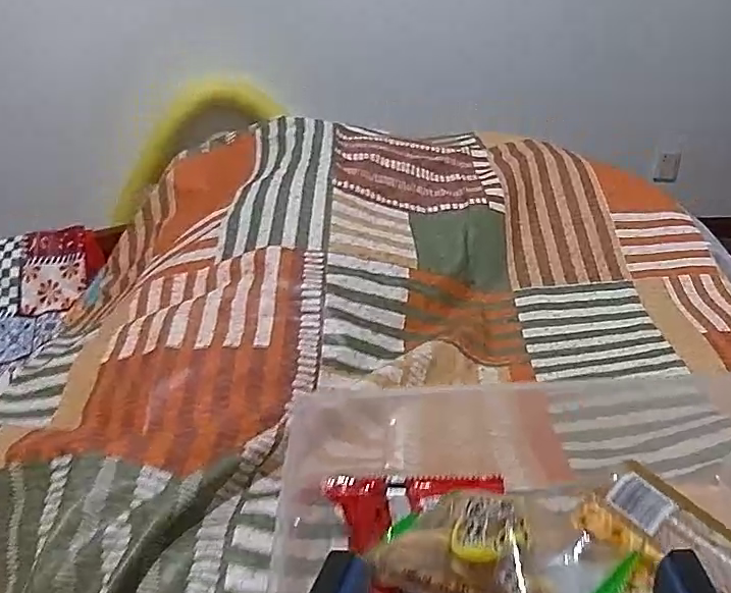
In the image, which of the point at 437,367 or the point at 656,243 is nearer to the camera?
the point at 437,367

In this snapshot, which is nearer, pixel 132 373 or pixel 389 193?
pixel 132 373

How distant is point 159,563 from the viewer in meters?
0.282

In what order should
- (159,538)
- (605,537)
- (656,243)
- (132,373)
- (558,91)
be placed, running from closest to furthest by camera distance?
1. (605,537)
2. (159,538)
3. (132,373)
4. (656,243)
5. (558,91)

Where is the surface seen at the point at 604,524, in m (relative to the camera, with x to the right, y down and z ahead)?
(0.095, 0.092, 0.228)

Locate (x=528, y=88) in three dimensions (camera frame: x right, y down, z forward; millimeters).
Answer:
(398, -557, 1544)

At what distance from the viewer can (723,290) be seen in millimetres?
560

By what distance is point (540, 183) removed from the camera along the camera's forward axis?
0.701 meters

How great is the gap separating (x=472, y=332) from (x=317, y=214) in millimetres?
183

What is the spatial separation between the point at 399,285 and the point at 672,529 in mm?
352

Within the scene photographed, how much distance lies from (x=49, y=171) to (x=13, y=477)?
1.296 m

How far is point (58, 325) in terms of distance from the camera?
83.9 cm

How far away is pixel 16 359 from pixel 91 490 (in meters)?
0.609

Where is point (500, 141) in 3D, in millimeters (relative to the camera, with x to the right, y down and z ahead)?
(172, -213, 815)

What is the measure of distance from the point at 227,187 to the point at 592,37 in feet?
3.986

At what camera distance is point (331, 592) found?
0.094 metres

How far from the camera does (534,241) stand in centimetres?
64.5

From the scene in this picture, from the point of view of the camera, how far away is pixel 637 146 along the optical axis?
5.525 ft

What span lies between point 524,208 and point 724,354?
28.8 centimetres

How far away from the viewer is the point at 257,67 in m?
1.405

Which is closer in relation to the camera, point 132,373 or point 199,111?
point 132,373

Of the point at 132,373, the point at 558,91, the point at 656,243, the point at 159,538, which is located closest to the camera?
the point at 159,538

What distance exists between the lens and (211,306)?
0.513 meters
